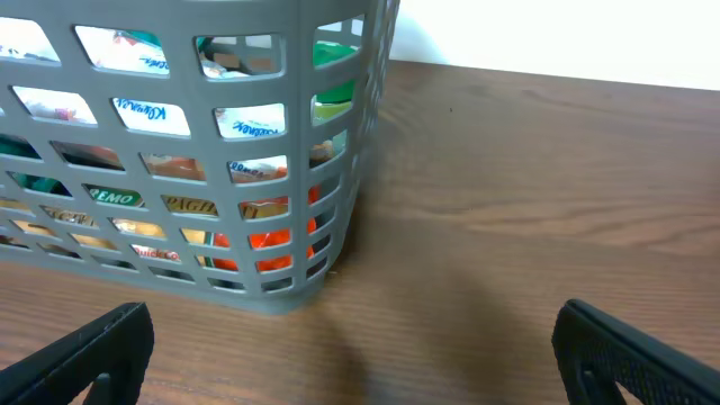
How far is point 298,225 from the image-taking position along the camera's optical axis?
173 millimetres

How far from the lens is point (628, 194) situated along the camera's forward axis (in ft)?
1.18

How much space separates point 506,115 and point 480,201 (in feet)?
0.59

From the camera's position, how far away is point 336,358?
0.23 m

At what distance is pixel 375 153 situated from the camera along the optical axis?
39.4cm

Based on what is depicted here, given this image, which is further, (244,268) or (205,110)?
(244,268)

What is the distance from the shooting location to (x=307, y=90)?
0.395 ft

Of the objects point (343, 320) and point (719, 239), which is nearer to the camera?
point (343, 320)

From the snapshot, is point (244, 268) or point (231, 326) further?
point (231, 326)

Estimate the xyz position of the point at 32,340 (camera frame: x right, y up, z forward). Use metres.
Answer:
(-0.206, -0.088, 0.229)

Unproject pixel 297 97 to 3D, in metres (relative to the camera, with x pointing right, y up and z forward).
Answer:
(-0.019, 0.034, 0.120)

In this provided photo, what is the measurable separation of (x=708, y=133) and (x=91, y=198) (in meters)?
0.64

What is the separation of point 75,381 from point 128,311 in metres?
0.02

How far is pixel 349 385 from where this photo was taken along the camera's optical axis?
0.22m

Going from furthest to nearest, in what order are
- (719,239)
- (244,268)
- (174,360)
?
(719,239) → (174,360) → (244,268)

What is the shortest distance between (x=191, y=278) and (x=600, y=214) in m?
0.35

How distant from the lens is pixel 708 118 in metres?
0.48

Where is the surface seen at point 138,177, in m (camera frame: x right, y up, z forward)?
(-0.088, 0.010, 0.147)

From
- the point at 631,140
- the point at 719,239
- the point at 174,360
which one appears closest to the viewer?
the point at 174,360

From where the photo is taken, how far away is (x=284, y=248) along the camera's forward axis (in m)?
0.18

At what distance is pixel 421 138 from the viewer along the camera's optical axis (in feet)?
1.37

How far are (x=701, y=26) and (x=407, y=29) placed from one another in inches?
15.69

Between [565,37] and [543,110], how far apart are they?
14.4 centimetres
